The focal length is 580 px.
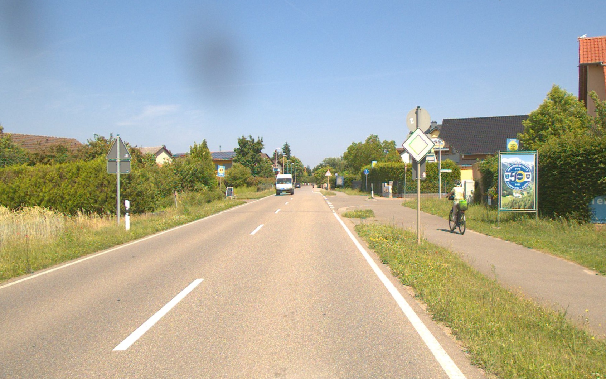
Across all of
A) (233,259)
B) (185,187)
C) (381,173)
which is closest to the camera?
(233,259)

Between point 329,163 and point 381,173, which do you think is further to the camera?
point 329,163

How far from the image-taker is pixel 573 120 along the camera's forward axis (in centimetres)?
2639

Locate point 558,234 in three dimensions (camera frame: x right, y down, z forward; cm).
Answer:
(847, 142, 1890)

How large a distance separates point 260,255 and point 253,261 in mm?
1039

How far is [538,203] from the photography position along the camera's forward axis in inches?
924

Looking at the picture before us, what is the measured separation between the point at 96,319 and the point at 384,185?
54.7 metres

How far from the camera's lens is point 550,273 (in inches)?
470

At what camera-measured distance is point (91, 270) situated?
10.8 m

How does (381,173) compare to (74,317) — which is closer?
(74,317)

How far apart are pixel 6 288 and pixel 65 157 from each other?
27.2 metres

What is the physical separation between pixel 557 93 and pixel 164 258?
69.6 ft

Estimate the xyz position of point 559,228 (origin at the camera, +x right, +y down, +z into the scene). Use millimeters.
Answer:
(9311, 1336, 20716)

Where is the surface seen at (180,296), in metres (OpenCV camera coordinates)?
(-1.65, 1.38, 7.89)

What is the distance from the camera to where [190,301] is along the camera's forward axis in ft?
24.8

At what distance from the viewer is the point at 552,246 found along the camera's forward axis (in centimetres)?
1586

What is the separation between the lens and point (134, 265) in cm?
1128

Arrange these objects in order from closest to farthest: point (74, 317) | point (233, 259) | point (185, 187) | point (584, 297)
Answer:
point (74, 317) → point (584, 297) → point (233, 259) → point (185, 187)

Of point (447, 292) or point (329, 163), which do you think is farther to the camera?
point (329, 163)

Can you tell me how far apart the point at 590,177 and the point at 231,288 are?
54.8ft

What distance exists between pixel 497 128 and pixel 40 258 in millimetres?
57821

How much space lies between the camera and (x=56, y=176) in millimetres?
31650

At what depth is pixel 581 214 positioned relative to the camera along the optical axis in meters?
21.0
